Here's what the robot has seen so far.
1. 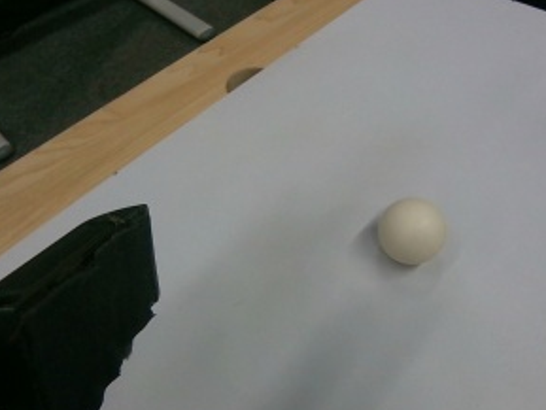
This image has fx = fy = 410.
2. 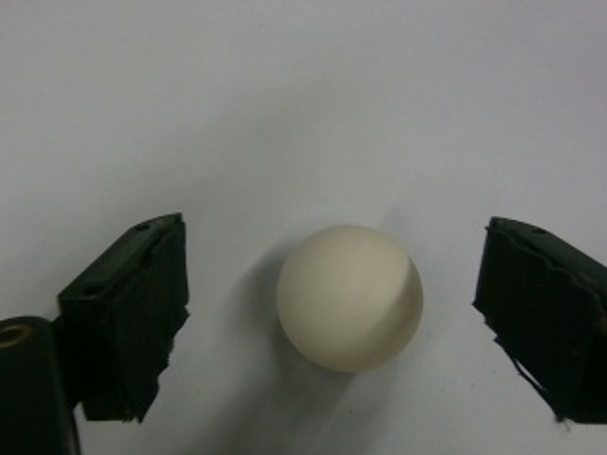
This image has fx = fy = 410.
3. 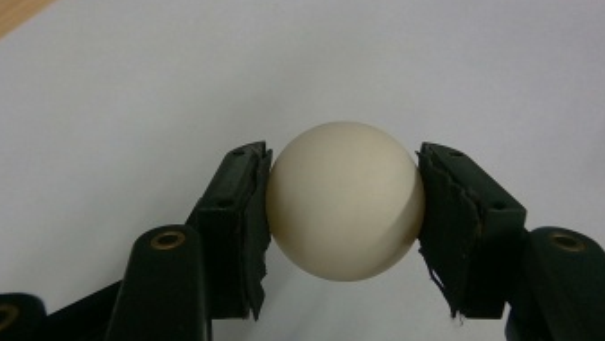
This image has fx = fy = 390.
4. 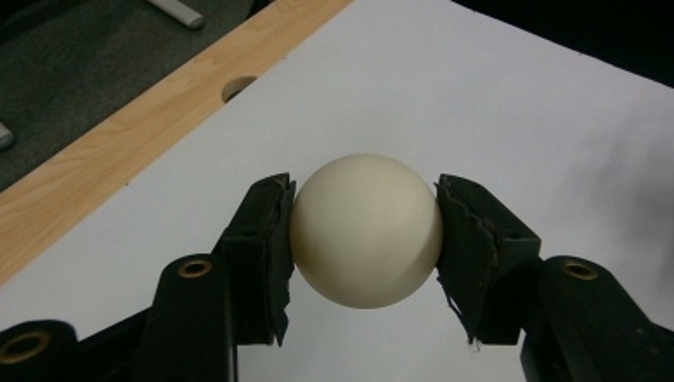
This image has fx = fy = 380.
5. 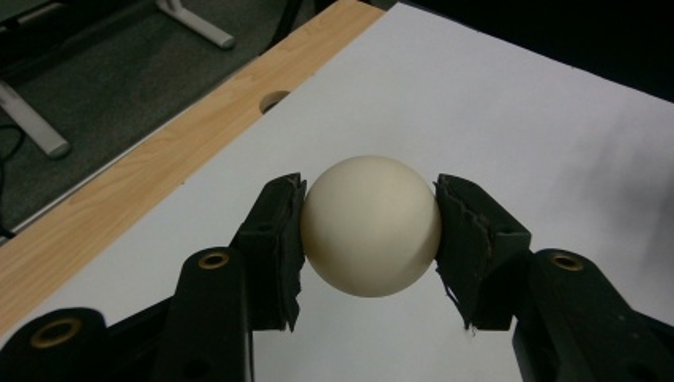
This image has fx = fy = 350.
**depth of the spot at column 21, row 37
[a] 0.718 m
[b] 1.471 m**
b

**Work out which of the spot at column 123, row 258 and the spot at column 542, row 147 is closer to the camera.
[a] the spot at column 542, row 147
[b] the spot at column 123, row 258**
b

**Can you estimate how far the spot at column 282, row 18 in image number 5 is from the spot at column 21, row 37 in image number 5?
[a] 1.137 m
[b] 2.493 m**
a

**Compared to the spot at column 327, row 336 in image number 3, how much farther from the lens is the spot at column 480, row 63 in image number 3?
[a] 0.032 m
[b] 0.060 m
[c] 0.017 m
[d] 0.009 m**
b

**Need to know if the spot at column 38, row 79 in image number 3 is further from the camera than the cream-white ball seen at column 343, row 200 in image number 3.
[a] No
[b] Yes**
b

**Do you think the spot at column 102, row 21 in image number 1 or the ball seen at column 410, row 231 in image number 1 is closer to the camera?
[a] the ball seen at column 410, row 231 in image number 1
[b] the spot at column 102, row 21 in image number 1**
a

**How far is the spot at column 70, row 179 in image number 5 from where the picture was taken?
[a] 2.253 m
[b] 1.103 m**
b

